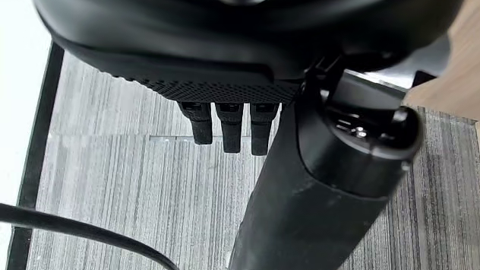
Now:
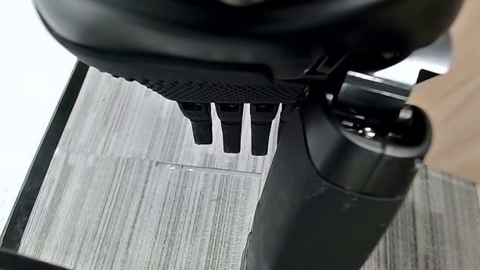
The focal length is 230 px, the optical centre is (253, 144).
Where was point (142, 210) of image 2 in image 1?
[143, 184]
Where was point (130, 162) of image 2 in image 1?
[123, 139]
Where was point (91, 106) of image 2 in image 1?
[75, 87]
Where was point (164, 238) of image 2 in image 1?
[168, 209]
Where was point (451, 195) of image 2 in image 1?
[449, 136]
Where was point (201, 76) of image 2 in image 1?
on the gripper
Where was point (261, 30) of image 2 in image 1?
on the gripper
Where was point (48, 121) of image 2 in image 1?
[35, 107]
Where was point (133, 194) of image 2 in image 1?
[131, 170]
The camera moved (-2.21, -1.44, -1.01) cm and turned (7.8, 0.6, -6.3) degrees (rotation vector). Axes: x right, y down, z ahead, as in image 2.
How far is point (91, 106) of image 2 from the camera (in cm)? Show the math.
Match in image 1: (75, 87)
Lens distortion: small
Corrected for the turn = (75, 87) rotated by (-7.8, -0.6, 6.3) degrees = (82, 100)
Parallax in x = 82 - 91 = -9 px, too small to triangulate
Depth by eye ~ 67.9 cm
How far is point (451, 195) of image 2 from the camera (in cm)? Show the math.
Match in image 1: (449, 136)
Lens distortion: small
Corrected for the turn = (449, 136) rotated by (-7.8, -0.6, 6.3) degrees = (445, 189)
Parallax in x = 445 - 451 = -6 px, too small to triangulate
Depth by eye ~ 51.2 cm
